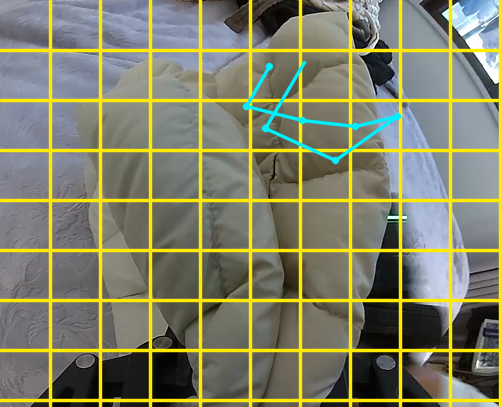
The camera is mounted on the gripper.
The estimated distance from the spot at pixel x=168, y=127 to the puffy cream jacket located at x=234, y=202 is 1.1 in.
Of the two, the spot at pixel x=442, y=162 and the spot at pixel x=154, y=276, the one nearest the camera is the spot at pixel x=154, y=276.
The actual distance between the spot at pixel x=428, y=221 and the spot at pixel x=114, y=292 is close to 25.2 in.
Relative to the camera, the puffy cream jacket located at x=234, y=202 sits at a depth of 2.7 in.
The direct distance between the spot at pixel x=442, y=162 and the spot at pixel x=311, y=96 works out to 45.7 in.
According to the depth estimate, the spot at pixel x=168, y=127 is 2.6 in from the camera.
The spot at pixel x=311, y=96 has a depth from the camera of 3.1 in.
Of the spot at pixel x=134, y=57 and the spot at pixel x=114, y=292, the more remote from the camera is the spot at pixel x=134, y=57.
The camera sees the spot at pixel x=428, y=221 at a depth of 20.2 in.
